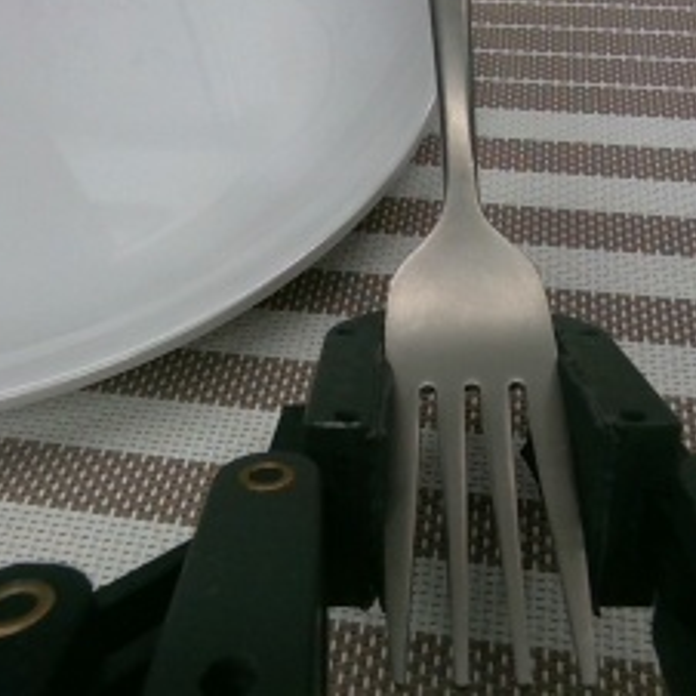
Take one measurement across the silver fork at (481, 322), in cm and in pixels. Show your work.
True span: about 2.1 cm
Opposite edges: (386, 332), (548, 316)
Apparent span = sqrt((548 - 386)^2 + (332 - 316)^2) = 163 px
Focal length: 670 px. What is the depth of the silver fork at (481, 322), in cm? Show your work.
Distance from the camera = focal length * true span / apparent span = 670 * 2.1 / 163 = 8.6 cm
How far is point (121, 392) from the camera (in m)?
0.13
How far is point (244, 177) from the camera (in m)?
0.15
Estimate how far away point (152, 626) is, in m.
0.06
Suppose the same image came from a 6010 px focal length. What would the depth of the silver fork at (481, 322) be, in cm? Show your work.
Distance from the camera = focal length * true span / apparent span = 6010 * 2.1 / 163 = 77.4 cm
